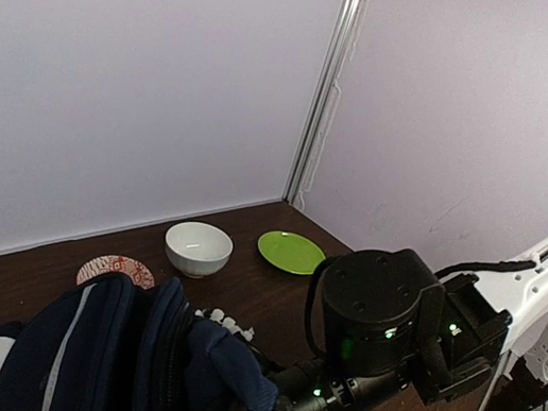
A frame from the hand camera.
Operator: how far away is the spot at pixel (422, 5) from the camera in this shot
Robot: 71.6 centimeters
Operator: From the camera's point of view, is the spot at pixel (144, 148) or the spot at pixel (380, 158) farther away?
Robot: the spot at pixel (380, 158)
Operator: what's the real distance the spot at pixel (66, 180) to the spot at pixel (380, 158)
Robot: 71.4 centimeters
